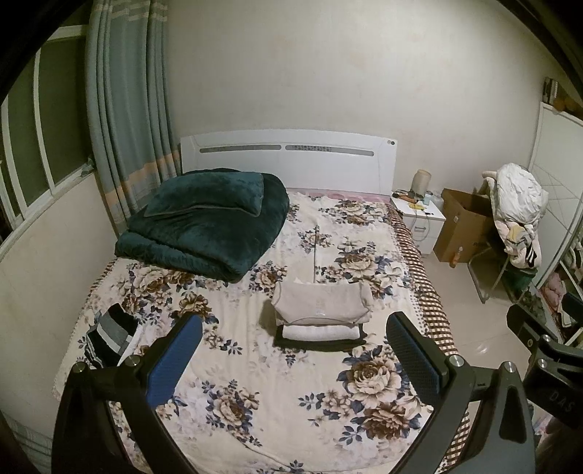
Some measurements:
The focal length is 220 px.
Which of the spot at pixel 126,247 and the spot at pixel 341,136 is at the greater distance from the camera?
The spot at pixel 341,136
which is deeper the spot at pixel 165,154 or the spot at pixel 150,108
The spot at pixel 165,154
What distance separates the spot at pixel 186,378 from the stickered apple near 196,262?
The camera can't see the stickered apple from here.
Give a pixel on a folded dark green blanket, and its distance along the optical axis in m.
203,222, 1.028 metres
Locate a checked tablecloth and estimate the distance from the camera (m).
This image doesn't seem to have a checked tablecloth in it.
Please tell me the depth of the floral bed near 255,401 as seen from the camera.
0.574 metres
